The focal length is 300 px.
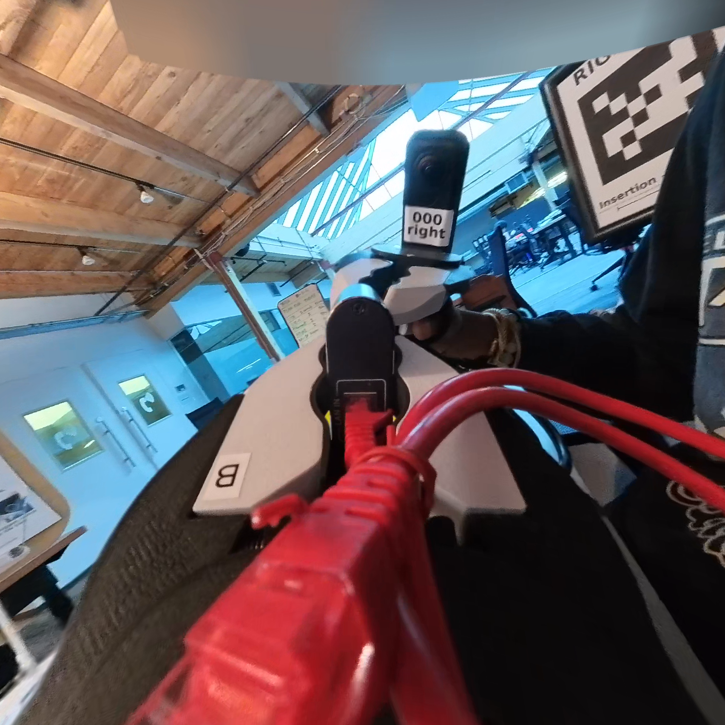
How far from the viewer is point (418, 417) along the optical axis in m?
0.081

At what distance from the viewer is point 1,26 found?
1.795 meters

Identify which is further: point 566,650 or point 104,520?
point 104,520

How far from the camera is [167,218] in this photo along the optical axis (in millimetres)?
4155

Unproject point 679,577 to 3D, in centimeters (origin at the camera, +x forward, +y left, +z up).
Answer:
(15.5, -16.2, -11.0)

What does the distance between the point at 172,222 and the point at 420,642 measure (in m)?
5.436

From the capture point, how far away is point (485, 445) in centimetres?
7.6

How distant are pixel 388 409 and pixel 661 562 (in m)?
0.190

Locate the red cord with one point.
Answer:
(510,397)

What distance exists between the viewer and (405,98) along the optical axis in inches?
138.05

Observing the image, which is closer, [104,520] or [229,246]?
[104,520]

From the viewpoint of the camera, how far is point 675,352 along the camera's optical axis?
240mm

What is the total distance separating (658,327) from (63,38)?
11.430 feet

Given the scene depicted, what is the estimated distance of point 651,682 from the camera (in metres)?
0.041

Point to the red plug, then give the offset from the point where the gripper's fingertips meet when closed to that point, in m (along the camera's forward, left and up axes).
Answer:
(359, 420), offset (-0.047, 0.000, -0.028)

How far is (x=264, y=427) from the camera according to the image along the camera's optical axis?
3.21 inches

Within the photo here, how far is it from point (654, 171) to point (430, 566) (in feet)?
2.266

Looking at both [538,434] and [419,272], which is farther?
[538,434]

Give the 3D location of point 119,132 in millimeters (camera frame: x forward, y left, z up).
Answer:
(2482, 1983, 1878)
